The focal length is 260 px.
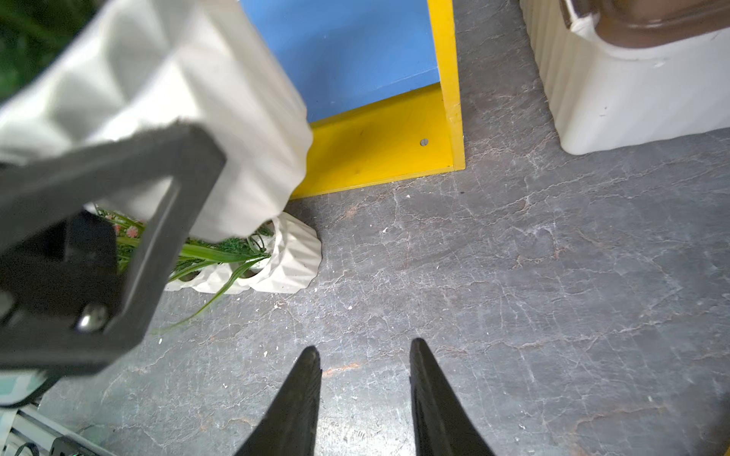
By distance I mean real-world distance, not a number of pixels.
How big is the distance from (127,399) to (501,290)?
57.7 centimetres

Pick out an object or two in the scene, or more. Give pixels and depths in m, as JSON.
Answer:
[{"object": "rack", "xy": [379, 146], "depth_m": 0.335}, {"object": "cream ribbed box", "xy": [631, 91], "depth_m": 0.165}, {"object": "white ribbed pot", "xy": [177, 78], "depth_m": 0.076}]

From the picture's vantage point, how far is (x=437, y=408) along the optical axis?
0.065m

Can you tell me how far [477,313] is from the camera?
0.810ft

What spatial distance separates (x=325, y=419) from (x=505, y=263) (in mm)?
244

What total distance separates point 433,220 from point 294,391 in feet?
0.804

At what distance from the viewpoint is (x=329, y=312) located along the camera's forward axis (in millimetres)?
310

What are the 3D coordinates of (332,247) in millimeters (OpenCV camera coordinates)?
(-34, 32, 334)

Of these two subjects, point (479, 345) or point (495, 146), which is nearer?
point (479, 345)

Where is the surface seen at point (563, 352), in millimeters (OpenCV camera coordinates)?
(172, 103, 214)

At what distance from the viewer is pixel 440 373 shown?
0.254ft

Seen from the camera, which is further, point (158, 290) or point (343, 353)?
point (343, 353)

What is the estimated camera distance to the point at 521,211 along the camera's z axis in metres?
0.256

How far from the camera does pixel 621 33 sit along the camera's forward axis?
13.7 centimetres

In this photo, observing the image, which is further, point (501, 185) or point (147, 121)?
point (501, 185)

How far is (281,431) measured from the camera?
0.197 feet

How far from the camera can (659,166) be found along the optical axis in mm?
221

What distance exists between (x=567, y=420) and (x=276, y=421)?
253 millimetres
